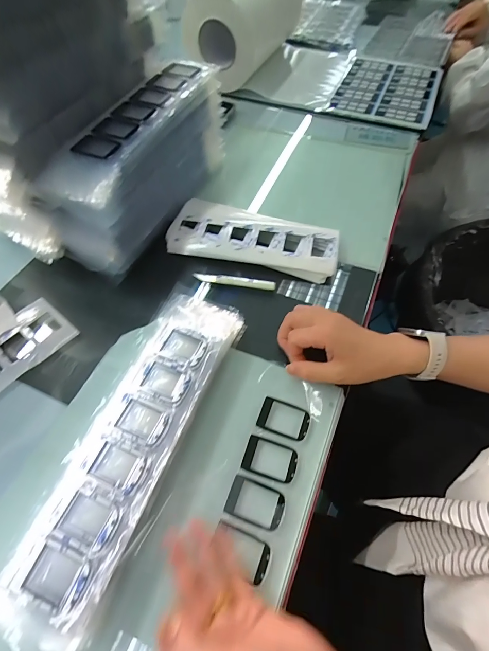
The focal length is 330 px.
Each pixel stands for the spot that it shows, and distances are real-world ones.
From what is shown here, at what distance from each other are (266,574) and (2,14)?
21.57 inches

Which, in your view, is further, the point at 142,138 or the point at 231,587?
the point at 142,138

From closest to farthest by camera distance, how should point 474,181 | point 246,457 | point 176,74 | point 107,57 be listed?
point 246,457
point 107,57
point 176,74
point 474,181

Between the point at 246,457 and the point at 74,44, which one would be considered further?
the point at 74,44

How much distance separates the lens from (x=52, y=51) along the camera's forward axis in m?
0.357

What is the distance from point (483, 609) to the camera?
0.217 metres

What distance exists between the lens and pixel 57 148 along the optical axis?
373mm

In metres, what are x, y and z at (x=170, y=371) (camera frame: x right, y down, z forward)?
(-0.073, 0.045, 0.332)

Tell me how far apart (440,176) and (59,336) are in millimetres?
971

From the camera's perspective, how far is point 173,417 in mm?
310

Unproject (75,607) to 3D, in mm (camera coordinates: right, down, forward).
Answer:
(-119, 199, 236)

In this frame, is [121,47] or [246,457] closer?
[246,457]

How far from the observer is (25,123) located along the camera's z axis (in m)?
0.350

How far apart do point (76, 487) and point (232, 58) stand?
81.8 centimetres

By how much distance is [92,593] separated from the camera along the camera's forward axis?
24.0 centimetres

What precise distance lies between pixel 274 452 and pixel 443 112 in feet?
3.186

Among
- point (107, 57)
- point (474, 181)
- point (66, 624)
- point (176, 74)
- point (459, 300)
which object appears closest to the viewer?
point (66, 624)

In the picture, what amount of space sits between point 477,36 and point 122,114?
1385 mm

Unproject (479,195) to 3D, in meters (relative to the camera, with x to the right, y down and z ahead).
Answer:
(0.627, -0.347, 0.893)

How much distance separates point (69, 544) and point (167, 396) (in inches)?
5.23

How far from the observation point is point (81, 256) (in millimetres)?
438

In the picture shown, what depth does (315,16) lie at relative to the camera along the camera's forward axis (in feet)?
3.847

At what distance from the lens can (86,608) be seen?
0.774ft
